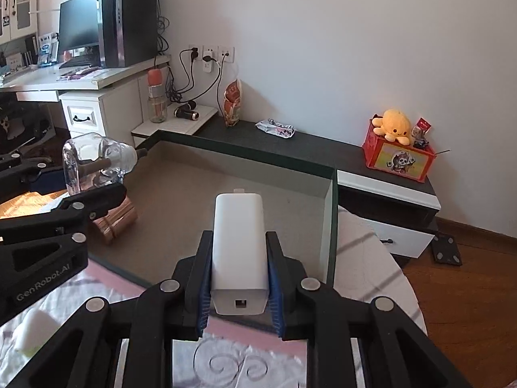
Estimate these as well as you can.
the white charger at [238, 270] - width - 2.2 cm.
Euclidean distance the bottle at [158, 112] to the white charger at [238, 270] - 116.4 cm.
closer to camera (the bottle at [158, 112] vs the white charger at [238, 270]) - The white charger.
